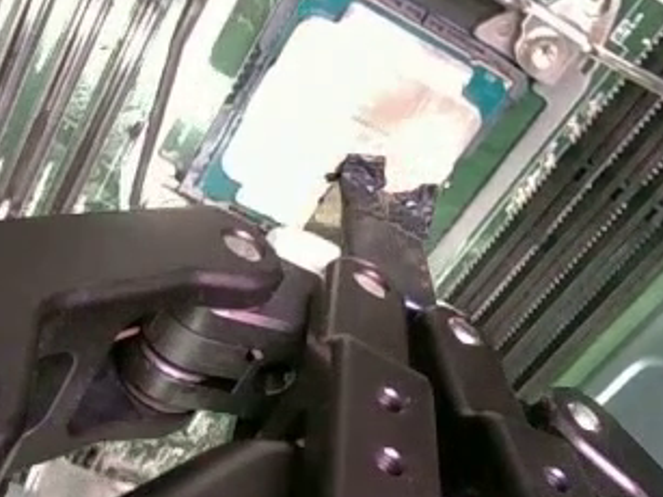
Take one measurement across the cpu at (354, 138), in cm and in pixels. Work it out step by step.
Actual size ~ 4.1 cm
Edge pixels: (262, 80), (426, 183)
Size in pixels = sqrt((426 - 262)**2 + (183 - 80)**2) = 194 px
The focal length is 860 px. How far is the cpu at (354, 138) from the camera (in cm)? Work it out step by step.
Distance = focal length * actual size / size in pixels = 860 * 4.1 / 194 = 18.2 cm
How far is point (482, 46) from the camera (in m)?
0.168
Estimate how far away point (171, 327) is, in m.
0.106
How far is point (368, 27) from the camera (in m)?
0.163
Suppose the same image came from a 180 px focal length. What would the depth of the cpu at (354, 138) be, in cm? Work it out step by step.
Distance = focal length * actual size / size in pixels = 180 * 4.1 / 194 = 3.8 cm
